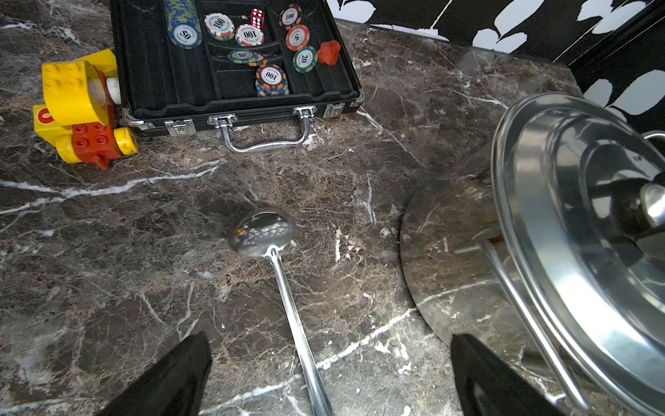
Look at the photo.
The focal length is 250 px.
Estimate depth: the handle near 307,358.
It's about 10.1 in away.

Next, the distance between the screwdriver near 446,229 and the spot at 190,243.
There isn't a screwdriver in this view.

